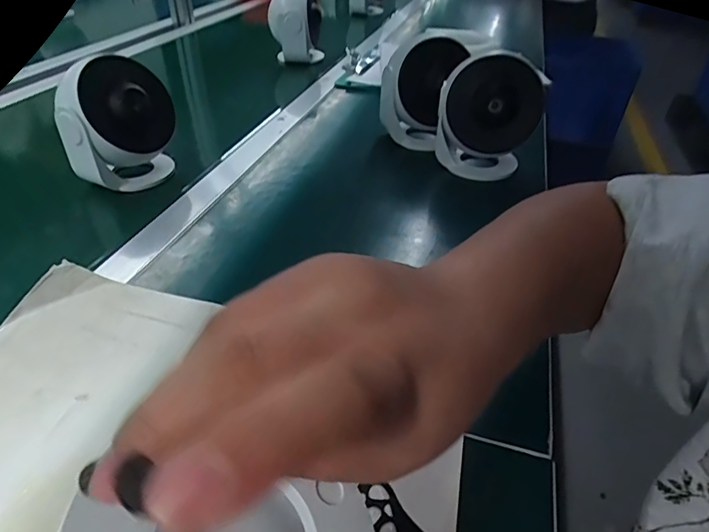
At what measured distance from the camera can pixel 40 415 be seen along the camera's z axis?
0.312m

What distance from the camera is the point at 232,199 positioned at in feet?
1.734

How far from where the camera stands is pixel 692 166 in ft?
6.655

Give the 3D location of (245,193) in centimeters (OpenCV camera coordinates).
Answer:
(-12.2, -8.1, 54.1)

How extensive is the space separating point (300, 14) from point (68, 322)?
0.750m

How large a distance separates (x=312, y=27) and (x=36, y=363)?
823mm

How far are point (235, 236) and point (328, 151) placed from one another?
20.3 centimetres

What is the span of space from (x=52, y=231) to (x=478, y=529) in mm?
465

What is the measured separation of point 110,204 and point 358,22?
109.0 centimetres

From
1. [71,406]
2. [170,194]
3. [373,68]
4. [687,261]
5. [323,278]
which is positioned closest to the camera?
[323,278]

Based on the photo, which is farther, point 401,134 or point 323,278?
point 401,134

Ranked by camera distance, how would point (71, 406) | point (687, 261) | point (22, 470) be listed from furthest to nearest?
1. point (71, 406)
2. point (22, 470)
3. point (687, 261)

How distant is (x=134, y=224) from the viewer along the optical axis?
57.7 centimetres

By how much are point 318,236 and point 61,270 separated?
0.756 feet

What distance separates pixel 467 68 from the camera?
57.7 cm

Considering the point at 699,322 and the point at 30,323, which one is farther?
the point at 30,323

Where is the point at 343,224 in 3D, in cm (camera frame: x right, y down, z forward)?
(-1.2, -4.4, 51.0)

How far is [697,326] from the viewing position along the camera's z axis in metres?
0.225

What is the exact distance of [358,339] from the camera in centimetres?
12.3

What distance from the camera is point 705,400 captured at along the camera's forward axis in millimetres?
228

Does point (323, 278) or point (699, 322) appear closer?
point (323, 278)

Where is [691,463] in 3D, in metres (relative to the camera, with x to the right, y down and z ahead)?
(0.152, 0.089, 0.218)

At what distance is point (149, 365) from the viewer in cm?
34.3
